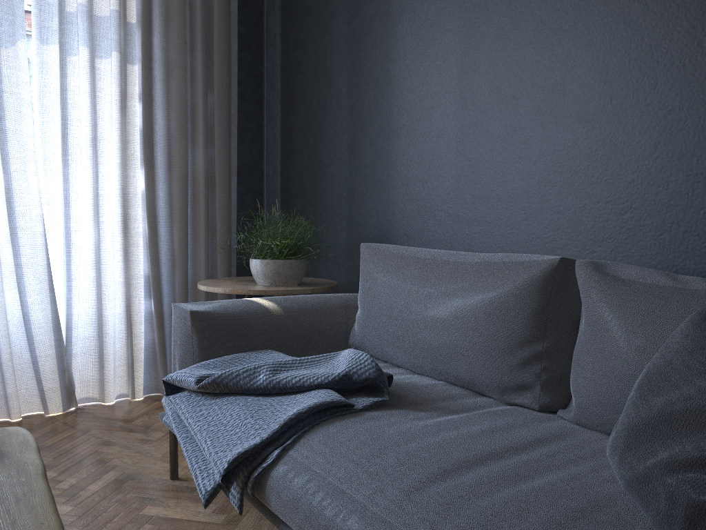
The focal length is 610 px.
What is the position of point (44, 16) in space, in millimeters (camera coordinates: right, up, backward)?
(-1330, 1111, -2635)

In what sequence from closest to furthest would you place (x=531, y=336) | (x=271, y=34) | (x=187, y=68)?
(x=531, y=336), (x=187, y=68), (x=271, y=34)

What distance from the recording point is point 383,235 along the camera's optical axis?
8.37ft

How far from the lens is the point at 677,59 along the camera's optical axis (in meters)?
1.52

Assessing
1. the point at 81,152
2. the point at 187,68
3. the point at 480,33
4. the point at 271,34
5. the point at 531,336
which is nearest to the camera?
the point at 531,336

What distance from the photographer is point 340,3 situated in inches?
109

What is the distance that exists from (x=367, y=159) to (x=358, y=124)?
17 cm

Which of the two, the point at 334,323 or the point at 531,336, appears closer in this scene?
the point at 531,336

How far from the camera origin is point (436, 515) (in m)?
1.01

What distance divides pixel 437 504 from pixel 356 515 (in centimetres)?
15

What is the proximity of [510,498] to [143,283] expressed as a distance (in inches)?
91.2

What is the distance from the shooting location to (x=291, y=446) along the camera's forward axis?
1364 mm

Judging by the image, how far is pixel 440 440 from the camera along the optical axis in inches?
49.9

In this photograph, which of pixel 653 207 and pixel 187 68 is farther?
pixel 187 68

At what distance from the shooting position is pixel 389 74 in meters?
2.48

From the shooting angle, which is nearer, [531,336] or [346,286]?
[531,336]

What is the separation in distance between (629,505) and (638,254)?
0.83 m

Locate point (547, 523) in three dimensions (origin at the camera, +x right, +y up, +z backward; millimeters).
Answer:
(298, -380, -935)

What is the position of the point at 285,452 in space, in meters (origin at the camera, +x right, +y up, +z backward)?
(-0.15, -0.39, -1.35)

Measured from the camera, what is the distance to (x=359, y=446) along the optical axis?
1272mm

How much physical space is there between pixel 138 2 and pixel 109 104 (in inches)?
20.2

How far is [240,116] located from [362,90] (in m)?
0.98

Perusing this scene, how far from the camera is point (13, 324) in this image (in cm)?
266
